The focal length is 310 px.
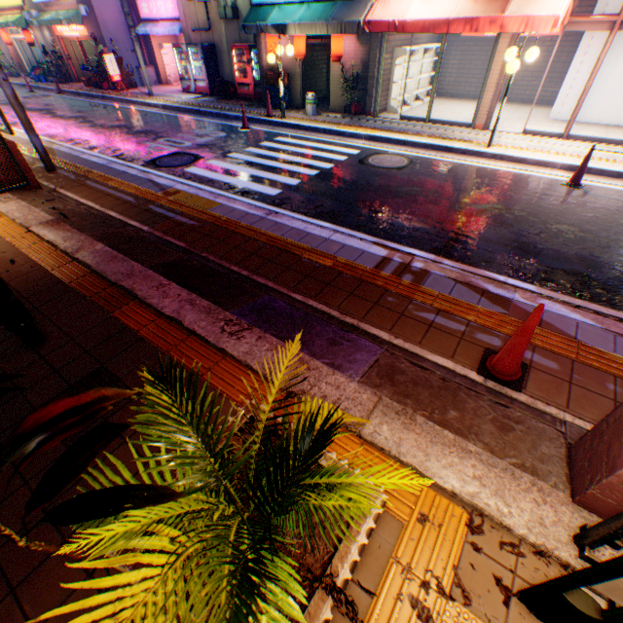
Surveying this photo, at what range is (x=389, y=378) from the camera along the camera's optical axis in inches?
112

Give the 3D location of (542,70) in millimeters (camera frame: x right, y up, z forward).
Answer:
(9393, 9789, 12656)

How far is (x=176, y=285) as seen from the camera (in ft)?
12.5

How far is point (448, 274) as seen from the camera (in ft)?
14.1

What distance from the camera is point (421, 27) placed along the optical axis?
28.8 ft

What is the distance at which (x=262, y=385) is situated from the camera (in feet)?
9.11

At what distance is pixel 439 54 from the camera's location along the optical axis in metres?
9.80

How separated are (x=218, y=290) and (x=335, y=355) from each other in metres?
1.75

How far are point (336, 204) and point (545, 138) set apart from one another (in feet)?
25.5

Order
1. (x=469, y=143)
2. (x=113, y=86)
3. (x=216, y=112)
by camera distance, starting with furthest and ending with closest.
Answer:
(x=113, y=86) > (x=216, y=112) > (x=469, y=143)

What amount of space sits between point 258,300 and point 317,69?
51.6 ft

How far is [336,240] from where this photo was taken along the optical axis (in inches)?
198

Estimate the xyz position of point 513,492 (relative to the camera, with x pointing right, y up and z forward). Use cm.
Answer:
(134, -120, 206)

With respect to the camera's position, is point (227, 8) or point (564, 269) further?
point (227, 8)

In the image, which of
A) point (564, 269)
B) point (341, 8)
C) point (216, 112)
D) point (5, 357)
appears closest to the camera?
point (5, 357)

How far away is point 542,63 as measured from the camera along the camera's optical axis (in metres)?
12.6

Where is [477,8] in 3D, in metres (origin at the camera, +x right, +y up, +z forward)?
(4.39, 8.02, 8.23)

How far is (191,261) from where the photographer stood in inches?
177

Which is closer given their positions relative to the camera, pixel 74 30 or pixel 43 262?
pixel 43 262

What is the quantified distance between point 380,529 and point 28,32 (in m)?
34.8

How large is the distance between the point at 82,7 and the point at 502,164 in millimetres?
22797

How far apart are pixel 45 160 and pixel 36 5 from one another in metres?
22.7

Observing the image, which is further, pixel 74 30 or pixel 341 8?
pixel 74 30
